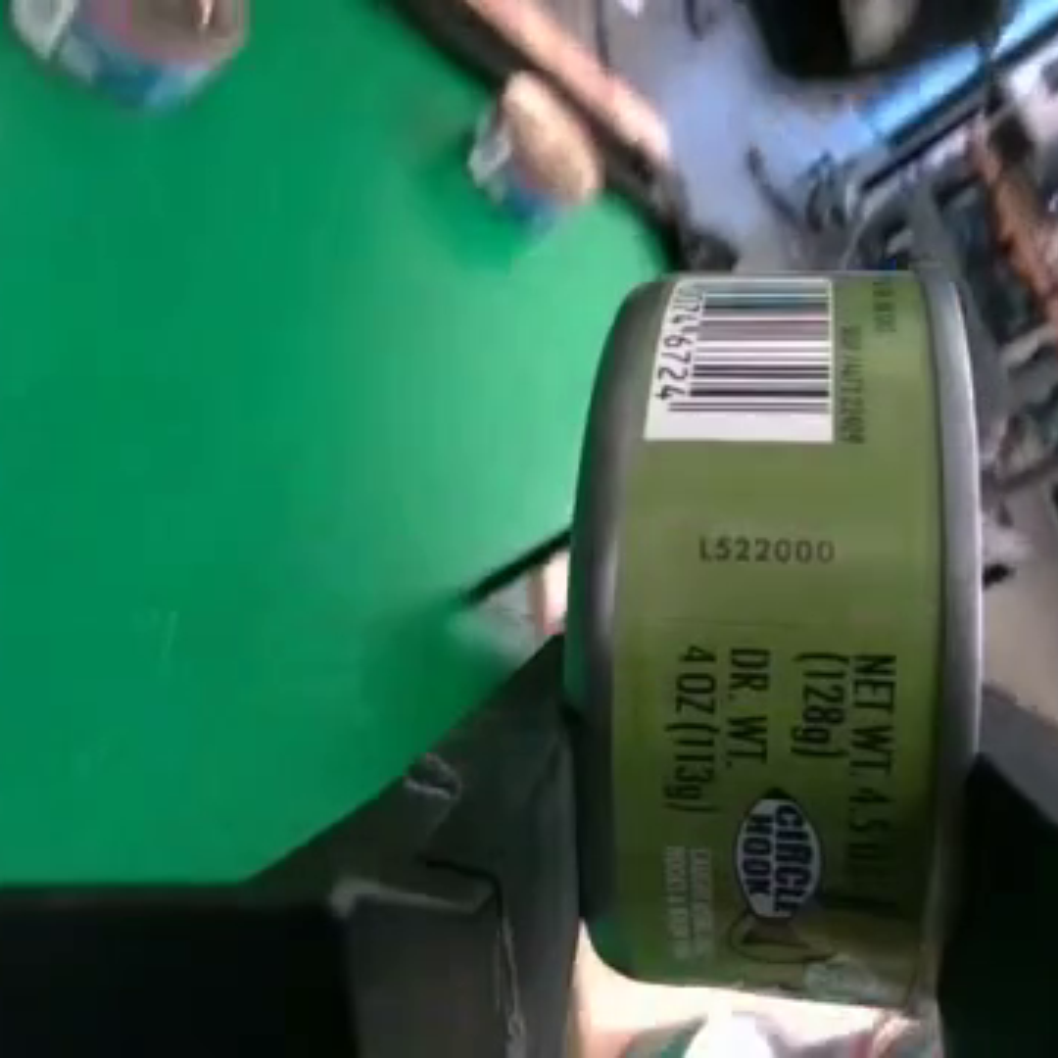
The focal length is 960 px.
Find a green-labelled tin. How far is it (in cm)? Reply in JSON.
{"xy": [780, 630], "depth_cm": 7.8}
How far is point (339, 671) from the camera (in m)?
0.36
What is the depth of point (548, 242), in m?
0.62
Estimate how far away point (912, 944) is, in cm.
8.4
